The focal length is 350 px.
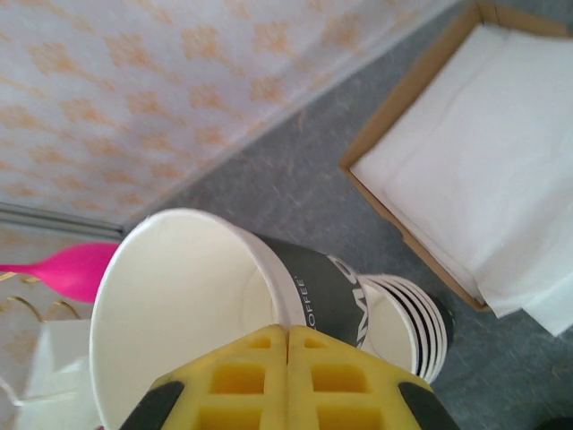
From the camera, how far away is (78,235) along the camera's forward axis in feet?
2.67

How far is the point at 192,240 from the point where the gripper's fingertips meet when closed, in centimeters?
6.6

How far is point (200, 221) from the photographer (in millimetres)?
122

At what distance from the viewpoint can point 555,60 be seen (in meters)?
0.30

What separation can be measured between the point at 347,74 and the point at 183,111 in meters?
0.27

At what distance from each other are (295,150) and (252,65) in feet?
0.44

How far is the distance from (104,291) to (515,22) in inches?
15.70

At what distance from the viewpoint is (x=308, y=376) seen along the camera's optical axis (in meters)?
0.07

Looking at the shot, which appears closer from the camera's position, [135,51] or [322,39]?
[135,51]

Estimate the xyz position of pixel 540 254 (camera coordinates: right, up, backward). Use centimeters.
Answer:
(18.7, -3.2, -25.9)

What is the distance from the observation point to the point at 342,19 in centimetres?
45.9

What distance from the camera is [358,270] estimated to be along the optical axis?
419 millimetres

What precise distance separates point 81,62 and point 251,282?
440mm

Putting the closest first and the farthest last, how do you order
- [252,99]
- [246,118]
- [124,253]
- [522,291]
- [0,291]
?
[124,253] → [522,291] → [252,99] → [246,118] → [0,291]

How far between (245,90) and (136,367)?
0.48m

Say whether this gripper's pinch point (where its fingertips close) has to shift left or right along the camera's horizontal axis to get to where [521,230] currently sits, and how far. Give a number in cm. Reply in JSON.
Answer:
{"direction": "right", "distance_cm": 19.5}

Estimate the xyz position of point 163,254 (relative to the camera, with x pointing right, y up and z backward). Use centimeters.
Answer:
(-5.1, -1.7, -14.0)

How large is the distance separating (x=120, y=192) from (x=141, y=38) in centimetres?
39.7

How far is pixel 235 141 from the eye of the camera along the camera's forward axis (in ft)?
2.10

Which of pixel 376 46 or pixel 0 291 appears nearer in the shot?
pixel 376 46

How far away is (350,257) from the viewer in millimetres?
431

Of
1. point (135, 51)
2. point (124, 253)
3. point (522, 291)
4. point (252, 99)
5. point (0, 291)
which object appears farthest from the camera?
point (0, 291)

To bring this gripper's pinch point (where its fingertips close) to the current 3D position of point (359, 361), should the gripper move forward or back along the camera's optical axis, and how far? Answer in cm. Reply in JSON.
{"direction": "back", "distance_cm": 2.2}

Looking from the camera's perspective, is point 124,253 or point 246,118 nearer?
point 124,253

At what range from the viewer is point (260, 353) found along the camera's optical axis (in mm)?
74

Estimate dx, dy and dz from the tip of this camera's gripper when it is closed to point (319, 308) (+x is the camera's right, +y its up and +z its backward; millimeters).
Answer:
(9, 5, -16)

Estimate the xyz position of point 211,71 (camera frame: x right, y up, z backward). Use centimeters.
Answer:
(-11.3, 20.2, -50.0)
